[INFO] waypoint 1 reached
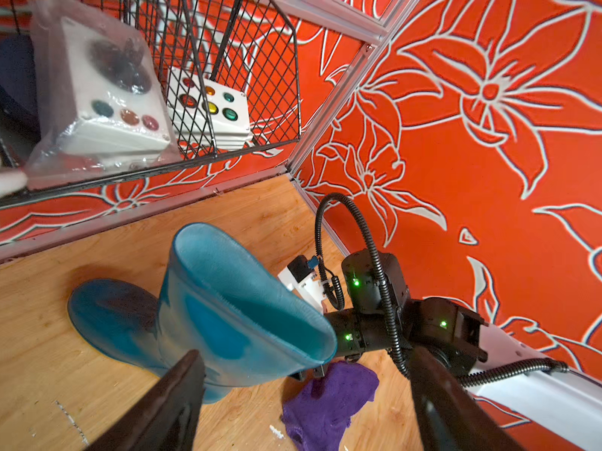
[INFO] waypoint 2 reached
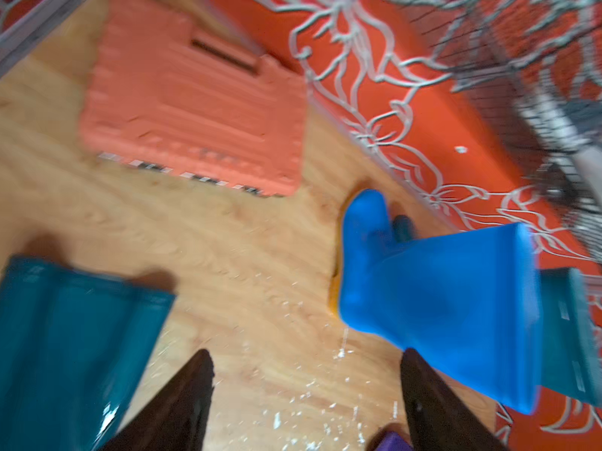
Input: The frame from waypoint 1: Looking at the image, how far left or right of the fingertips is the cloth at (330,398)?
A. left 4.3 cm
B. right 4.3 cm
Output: B. right 4.3 cm
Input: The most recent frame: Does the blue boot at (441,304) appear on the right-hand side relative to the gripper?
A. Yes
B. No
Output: A. Yes
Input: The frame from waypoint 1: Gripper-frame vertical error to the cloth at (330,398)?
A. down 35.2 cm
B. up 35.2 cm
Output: A. down 35.2 cm
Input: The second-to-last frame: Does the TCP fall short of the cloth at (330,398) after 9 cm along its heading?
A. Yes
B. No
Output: A. Yes
